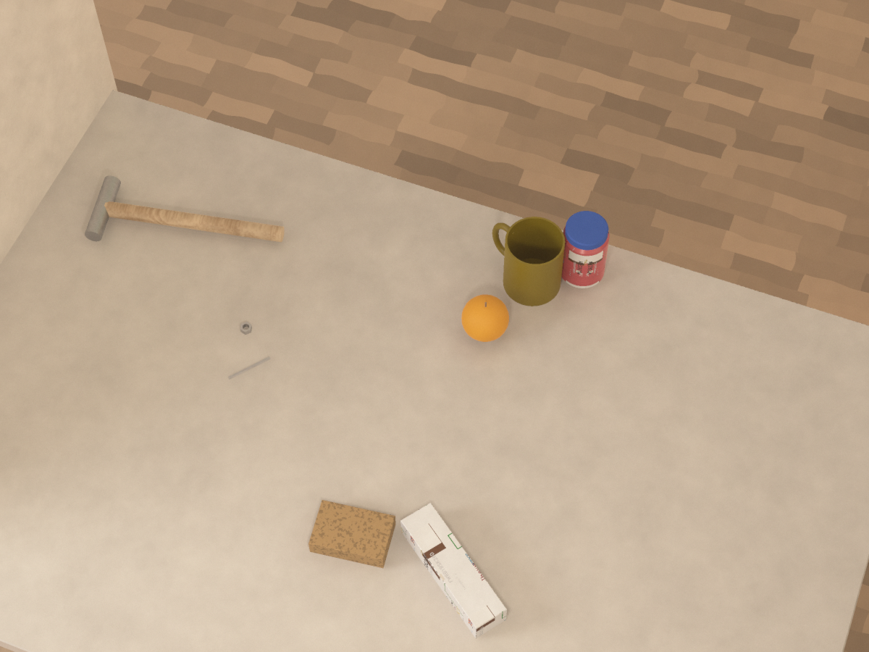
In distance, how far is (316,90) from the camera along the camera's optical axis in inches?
152.63

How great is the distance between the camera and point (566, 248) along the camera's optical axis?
7.925 ft

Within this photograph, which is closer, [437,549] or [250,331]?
[437,549]

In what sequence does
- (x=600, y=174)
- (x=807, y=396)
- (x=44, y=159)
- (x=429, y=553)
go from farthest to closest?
1. (x=600, y=174)
2. (x=44, y=159)
3. (x=807, y=396)
4. (x=429, y=553)

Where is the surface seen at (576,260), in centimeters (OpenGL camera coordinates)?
(21.2, 9.8, -242.0)

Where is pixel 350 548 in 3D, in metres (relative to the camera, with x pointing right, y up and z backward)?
(-0.115, -0.307, -2.227)

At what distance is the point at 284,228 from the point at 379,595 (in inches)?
24.77

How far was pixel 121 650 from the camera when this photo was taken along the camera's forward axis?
7.163 feet

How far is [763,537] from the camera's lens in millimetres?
2263

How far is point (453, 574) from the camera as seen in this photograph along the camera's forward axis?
2.197 m

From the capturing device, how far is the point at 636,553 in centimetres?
225.2

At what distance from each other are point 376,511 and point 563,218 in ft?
5.081

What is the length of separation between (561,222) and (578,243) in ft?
4.221

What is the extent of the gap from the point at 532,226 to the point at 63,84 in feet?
2.520

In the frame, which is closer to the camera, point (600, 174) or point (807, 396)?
point (807, 396)

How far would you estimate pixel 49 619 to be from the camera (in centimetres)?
220.7

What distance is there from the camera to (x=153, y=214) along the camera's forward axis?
253.6cm
